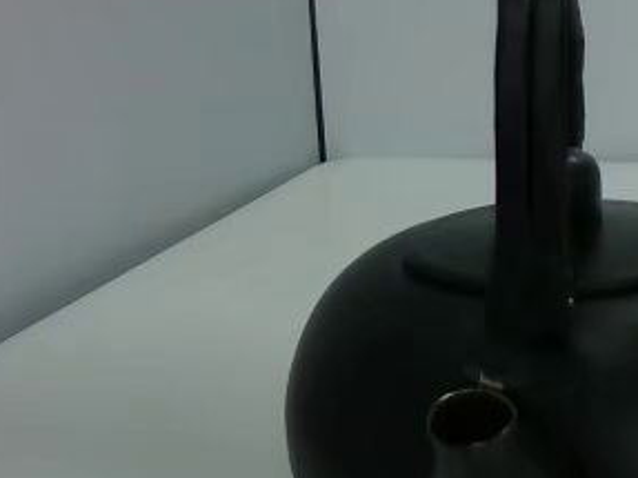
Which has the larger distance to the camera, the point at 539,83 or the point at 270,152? The point at 270,152, by depth.
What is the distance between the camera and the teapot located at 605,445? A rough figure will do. Estimated at 28 centimeters.
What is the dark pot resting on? A white surface
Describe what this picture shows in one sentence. A dark teapot or kettle with a tall handle and an open spout sits on a plain white surface with pale walls behind it.
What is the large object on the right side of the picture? A black teapot or kettle
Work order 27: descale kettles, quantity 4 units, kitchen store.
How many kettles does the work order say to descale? 4 units
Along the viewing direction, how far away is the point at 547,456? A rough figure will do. Looks like 27 centimeters.
